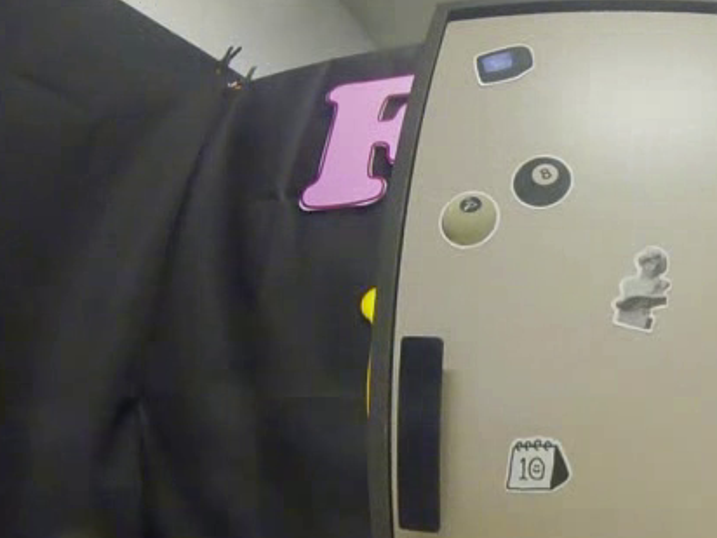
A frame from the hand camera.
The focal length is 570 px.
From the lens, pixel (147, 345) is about 109.0 centimeters away.
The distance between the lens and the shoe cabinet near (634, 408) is 31.9 centimeters.
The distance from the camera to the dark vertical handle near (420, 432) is 37.6 centimeters.
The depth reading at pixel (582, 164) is 38.4 centimeters.
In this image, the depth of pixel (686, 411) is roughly 30.2 centimeters.
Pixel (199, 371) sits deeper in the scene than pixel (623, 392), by 71.4 centimeters.
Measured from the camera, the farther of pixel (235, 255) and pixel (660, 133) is pixel (235, 255).
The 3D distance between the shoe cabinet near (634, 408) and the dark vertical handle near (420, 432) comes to 14.7 centimeters.
